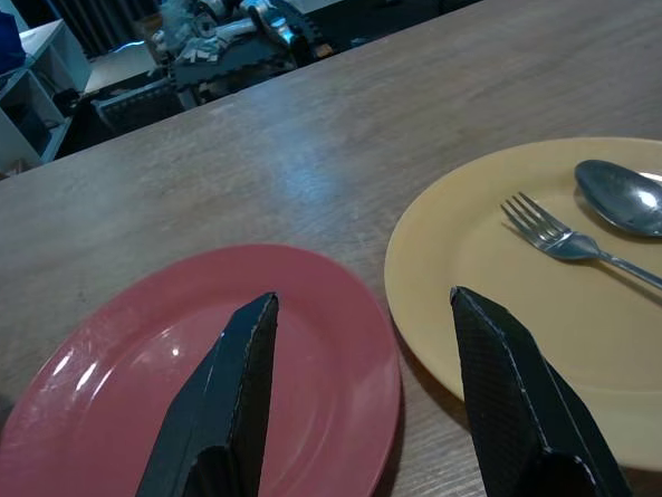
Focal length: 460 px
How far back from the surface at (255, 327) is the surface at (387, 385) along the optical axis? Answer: 4.1 inches
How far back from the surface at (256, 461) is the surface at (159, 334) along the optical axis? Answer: 7.1 inches
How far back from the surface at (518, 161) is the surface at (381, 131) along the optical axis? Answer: 4.3 inches
